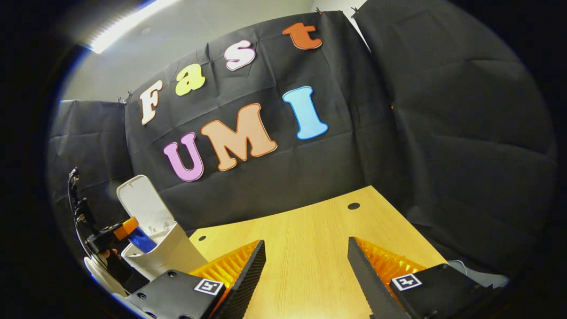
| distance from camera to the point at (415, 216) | 82 cm |
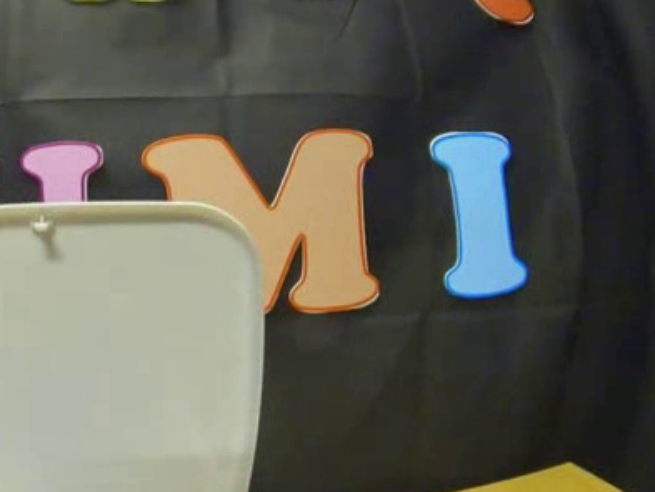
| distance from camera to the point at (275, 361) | 76 cm |
